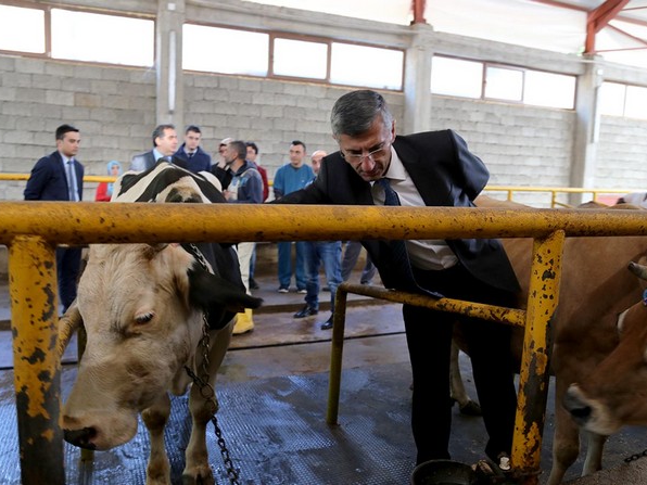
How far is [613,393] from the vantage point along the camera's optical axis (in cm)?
166

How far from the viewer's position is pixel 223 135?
1004 cm

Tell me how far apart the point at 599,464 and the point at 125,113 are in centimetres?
895

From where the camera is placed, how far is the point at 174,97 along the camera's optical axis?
9262mm

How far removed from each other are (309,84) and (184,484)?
9.36m

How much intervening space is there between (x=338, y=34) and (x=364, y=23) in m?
0.62

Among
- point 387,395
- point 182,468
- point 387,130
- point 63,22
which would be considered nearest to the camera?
point 387,130

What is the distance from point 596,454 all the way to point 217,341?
1.95m

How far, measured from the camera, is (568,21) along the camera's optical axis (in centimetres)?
1317

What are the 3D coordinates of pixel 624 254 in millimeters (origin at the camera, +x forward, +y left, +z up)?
(2361, -1343, -53)

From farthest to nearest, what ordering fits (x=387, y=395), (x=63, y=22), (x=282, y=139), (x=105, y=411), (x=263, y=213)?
1. (x=282, y=139)
2. (x=63, y=22)
3. (x=387, y=395)
4. (x=105, y=411)
5. (x=263, y=213)

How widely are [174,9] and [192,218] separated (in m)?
9.29

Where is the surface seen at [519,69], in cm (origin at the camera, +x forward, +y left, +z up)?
(1314, -488, 430)

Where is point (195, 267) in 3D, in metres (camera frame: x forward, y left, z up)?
(1.90, 0.47, -0.09)

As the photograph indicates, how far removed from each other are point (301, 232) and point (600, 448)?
2.27 m

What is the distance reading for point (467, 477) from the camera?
1.61 m

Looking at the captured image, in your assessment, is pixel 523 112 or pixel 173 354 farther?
pixel 523 112

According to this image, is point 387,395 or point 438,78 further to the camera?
point 438,78

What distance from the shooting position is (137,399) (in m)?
1.75

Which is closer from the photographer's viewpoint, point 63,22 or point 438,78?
point 63,22

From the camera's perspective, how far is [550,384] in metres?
4.16

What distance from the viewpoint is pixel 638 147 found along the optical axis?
14.8m

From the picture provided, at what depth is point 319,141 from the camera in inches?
432
